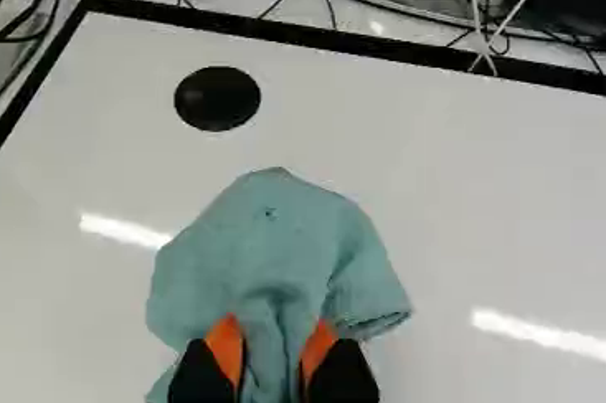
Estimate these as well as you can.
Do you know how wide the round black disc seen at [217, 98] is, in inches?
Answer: 3.4
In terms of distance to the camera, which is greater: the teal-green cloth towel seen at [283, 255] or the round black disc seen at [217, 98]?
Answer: round black disc
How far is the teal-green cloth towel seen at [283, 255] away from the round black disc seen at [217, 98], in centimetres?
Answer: 31.3
